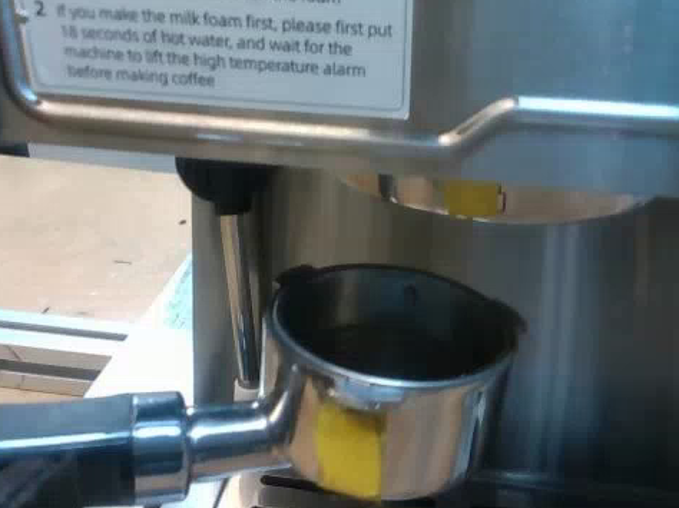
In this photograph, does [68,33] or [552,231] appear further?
[552,231]

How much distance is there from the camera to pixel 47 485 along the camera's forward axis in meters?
0.091

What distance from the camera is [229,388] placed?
13.56 inches

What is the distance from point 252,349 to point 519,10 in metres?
0.197

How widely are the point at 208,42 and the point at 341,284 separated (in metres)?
0.100

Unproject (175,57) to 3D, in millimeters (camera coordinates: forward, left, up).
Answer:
(160, 29, 35)

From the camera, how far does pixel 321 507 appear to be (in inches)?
12.44

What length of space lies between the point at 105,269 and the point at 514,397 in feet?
1.068

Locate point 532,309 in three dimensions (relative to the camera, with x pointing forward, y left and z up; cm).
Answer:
(30.2, -6.7, -1.9)

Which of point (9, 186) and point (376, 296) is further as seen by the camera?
point (9, 186)

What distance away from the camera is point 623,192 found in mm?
157

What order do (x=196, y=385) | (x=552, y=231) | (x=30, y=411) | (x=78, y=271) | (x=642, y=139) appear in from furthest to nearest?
1. (x=78, y=271)
2. (x=196, y=385)
3. (x=552, y=231)
4. (x=30, y=411)
5. (x=642, y=139)

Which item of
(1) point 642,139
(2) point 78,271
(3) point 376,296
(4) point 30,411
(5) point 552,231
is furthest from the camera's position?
(2) point 78,271

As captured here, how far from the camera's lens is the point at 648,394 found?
308 mm

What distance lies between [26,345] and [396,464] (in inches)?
11.67

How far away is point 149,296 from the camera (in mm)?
533

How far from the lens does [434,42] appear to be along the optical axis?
150 mm

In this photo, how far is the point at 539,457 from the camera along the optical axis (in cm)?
33.0

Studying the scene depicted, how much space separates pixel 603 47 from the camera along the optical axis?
5.74 inches

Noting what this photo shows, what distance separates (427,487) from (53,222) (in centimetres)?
46.7

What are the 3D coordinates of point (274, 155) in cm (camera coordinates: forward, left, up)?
(16.5, 1.2, 1.8)

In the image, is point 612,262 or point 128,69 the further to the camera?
point 612,262

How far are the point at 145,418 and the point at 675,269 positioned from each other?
0.178m
